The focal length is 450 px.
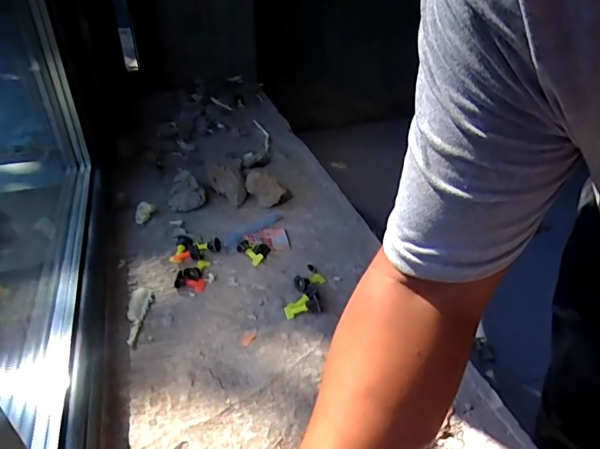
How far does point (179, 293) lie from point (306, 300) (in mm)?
249

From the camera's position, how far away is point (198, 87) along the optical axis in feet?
5.791

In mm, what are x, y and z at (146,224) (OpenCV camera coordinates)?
(-360, -1, 1065)

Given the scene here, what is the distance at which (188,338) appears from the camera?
2.562 feet

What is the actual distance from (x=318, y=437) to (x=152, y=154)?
3.668 feet

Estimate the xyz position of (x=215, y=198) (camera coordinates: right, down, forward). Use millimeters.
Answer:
(-215, -65, 1148)

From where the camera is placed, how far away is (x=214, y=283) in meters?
0.904

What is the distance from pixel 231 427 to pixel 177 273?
37.6 centimetres

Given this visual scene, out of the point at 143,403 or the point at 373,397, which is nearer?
the point at 373,397

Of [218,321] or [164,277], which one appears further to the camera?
[164,277]

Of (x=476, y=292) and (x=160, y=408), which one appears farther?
(x=160, y=408)

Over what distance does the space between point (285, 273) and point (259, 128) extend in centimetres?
75.3

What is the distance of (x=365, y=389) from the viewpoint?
1.148ft

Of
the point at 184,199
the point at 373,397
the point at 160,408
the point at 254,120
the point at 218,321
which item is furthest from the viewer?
the point at 254,120

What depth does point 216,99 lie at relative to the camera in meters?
1.713

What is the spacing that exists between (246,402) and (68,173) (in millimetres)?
824

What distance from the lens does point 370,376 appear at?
0.353m

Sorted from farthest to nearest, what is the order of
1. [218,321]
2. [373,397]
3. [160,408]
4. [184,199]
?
1. [184,199]
2. [218,321]
3. [160,408]
4. [373,397]

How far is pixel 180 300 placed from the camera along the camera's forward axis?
2.858 ft

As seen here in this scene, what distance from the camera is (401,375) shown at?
0.349 meters

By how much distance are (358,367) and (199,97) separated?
5.035ft

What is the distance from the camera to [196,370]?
727 millimetres

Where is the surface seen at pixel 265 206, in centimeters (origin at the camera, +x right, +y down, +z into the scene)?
(-8.6, -4.4, 111.4)
